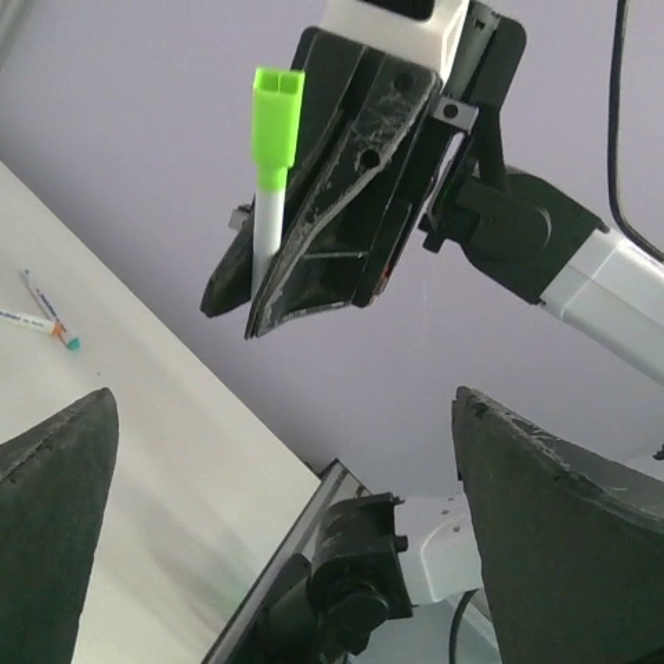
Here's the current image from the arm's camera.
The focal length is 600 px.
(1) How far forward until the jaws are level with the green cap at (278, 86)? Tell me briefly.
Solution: Looks like 0.070 m.
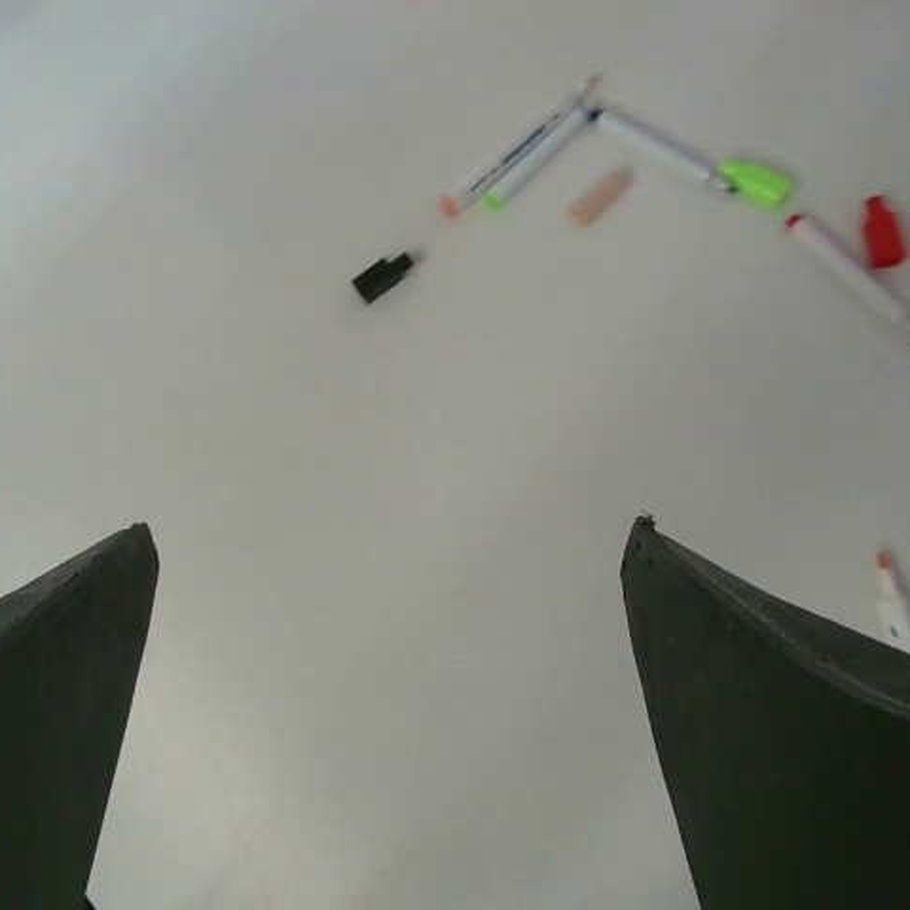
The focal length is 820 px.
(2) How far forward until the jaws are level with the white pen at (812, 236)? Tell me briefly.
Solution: Looks like 0.247 m.
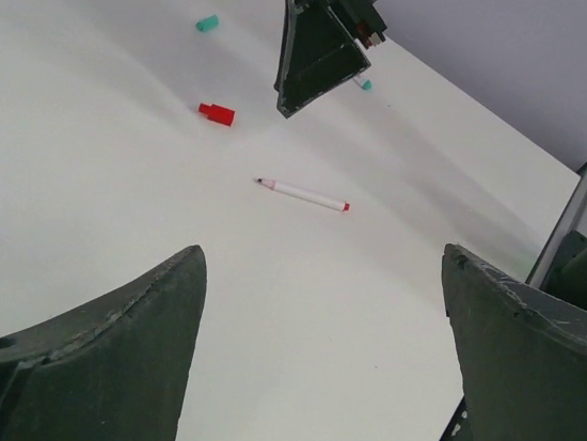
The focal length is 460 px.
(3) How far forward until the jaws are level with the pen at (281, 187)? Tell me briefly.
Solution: Looks like 0.194 m.
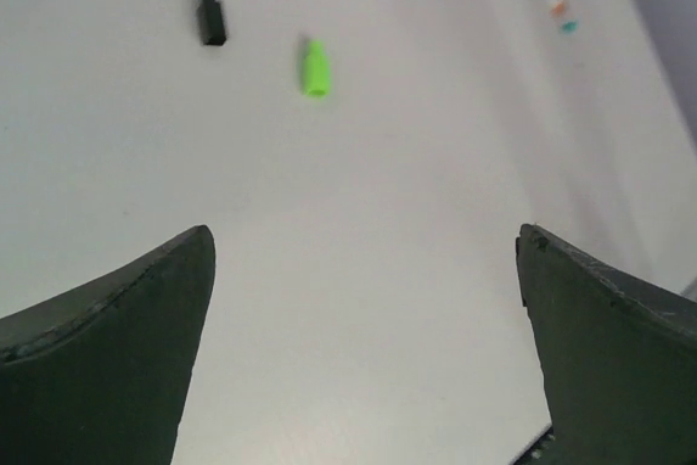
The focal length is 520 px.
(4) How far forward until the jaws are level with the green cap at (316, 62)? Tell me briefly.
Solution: Looks like 0.180 m.
